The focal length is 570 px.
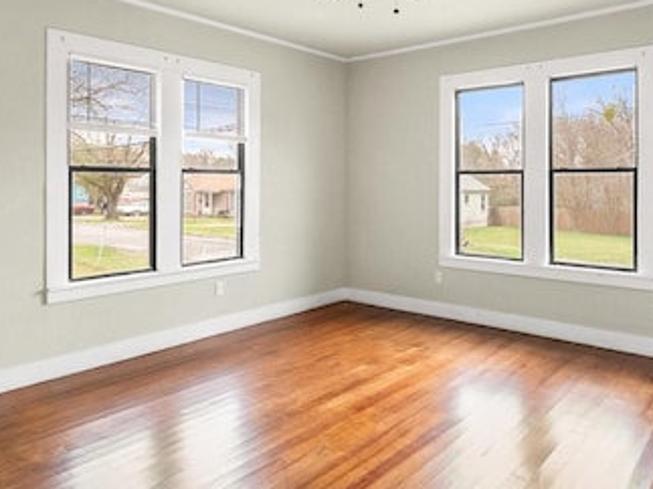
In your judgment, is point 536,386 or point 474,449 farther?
point 536,386

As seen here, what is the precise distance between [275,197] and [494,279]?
2.34m

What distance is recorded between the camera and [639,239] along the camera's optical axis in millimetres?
4605

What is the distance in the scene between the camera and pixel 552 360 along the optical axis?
4.53 metres

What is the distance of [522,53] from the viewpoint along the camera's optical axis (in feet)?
16.8

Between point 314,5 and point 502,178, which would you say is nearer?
point 314,5

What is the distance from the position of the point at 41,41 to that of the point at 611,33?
14.7ft

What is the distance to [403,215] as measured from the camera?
6.20 metres

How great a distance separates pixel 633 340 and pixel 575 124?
1.89m

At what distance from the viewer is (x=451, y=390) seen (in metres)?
3.93

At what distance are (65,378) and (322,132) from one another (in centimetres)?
354

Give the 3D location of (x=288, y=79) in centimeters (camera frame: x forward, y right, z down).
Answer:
(586, -40, -175)

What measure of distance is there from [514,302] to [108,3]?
4.37 m

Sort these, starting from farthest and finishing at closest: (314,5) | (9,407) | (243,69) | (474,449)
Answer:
(243,69) → (314,5) → (9,407) → (474,449)

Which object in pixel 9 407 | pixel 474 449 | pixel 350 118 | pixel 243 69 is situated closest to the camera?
pixel 474 449

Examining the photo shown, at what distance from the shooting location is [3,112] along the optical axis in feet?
12.6

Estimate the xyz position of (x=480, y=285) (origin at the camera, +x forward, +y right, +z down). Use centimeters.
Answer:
(564, 152, 39)

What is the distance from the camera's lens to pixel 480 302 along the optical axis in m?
5.65

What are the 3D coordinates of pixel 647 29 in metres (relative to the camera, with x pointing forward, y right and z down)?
(4.38, 2.60, -1.74)

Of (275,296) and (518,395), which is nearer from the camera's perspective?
(518,395)

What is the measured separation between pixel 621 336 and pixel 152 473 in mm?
3811

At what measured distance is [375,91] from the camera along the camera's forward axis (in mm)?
6289

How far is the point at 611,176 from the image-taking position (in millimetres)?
4744
